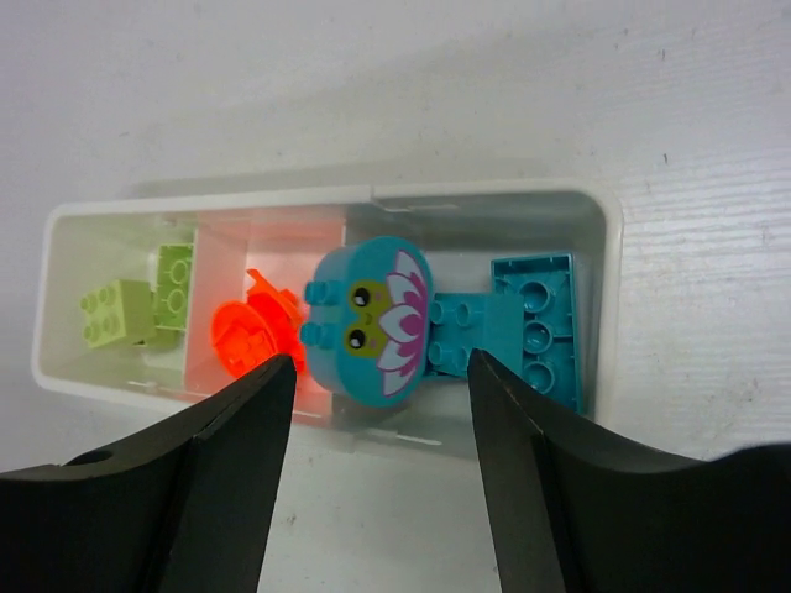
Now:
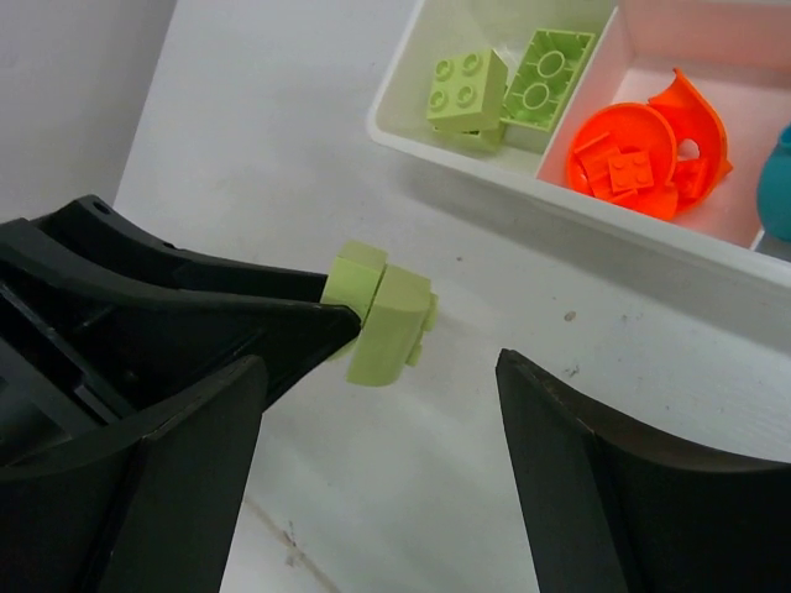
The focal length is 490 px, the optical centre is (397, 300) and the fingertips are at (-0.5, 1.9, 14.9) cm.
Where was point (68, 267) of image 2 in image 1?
out of view
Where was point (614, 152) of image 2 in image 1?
[245, 335]
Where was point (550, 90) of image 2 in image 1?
[185, 294]
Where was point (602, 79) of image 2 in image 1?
[217, 277]
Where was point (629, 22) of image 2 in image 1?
[218, 230]
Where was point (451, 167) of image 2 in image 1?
[113, 401]
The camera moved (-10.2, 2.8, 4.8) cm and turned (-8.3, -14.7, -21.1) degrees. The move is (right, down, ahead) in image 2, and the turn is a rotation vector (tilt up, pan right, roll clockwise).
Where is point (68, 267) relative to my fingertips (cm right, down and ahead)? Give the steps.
In image 1: out of view, so can't triangulate
Depth by eye ≈ 15.0 cm
Right of the camera = (x - centre x) × depth / focal length = (68 - 397) × 15.0 / 490 = -10.1 cm
Down from the camera = (y - centre y) × depth / focal length = (267 - 300) × 15.0 / 490 = -1.0 cm
From the fingertips = (right, down, depth) - fingertips = (-10.1, -1.0, 15.0) - (-0.5, 1.9, 14.9) = (-9.6, -2.9, 0.1) cm
Is that point where the fingertips would close? no
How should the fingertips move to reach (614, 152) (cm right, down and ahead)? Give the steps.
In image 1: (245, 335)
Lens distortion: small
Without the rotation = (245, 335) rotated by (8.3, 14.7, 21.1) degrees = (383, 233)
Parallax in x = 383 - 614 = -231 px
Pixels from centre = 383 - 397 = -14 px
Depth = (focal length × move right - pixels from centre × move ahead) / parallax = (490 × (-10.2) - (-14) × 4.8) / (-231) = (-4998 - (-67.2)) / (-231) = -4930.8 / (-231) = 21.3 cm
Right of the camera = (x - centre x) × depth / focal length = (614 - 397) × 21.3 / 490 = 9.4 cm
Down from the camera = (y - centre y) × depth / focal length = (152 - 300) × 21.3 / 490 = -6.4 cm
From the fingertips = (right, down, depth) - fingertips = (9.4, -6.4, 21.3) - (-0.5, 1.9, 14.9) = (9.9, -8.3, 6.4) cm
Is that point where the fingertips would close? no
